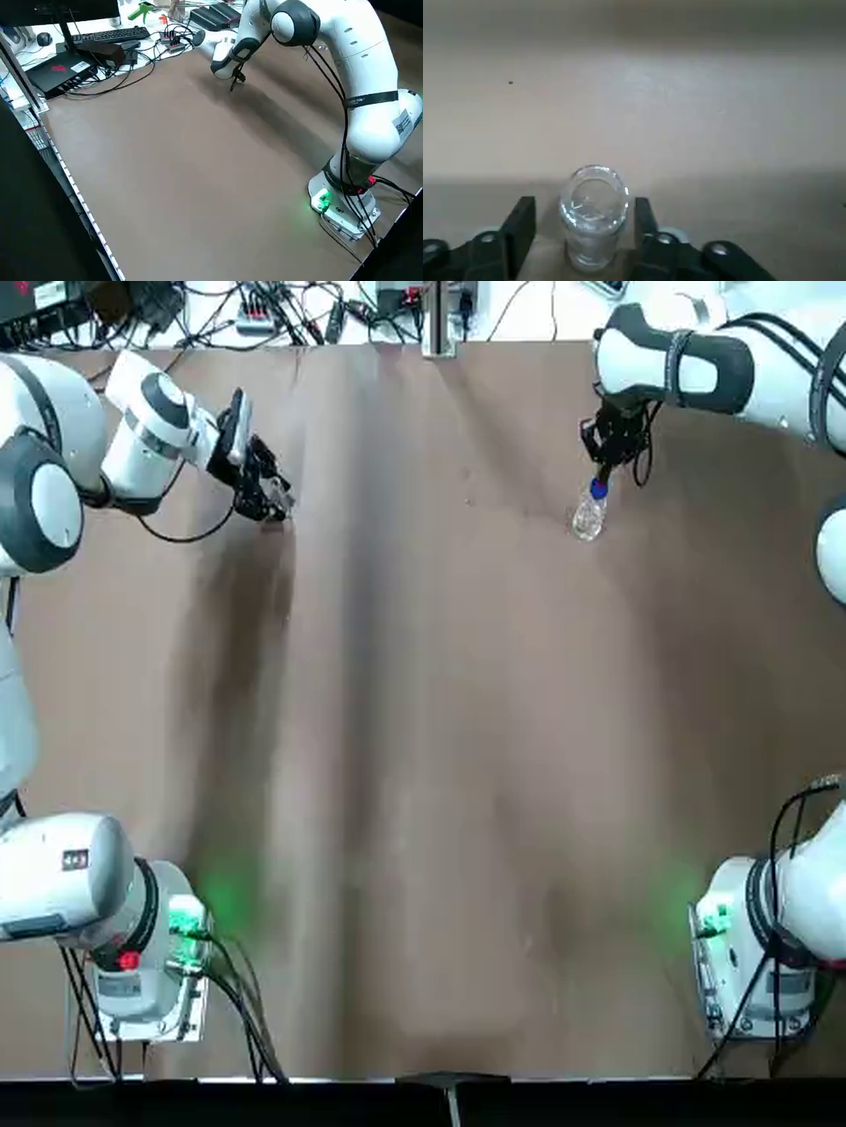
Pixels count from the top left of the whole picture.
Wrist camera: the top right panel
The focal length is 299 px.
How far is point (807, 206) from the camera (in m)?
0.173
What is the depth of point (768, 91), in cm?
22.2
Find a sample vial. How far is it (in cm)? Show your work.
Location: (593, 218)
Edge pixels: (559, 214), (624, 223)
Size in the image = sqrt((624 - 559)^2 + (223 - 214)^2) = 66 px
Real size ≈ 2.7 cm
Distance = focal length * real size / size in the image = 299 * 2.7 / 66 = 12.2 cm
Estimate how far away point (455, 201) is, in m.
0.169
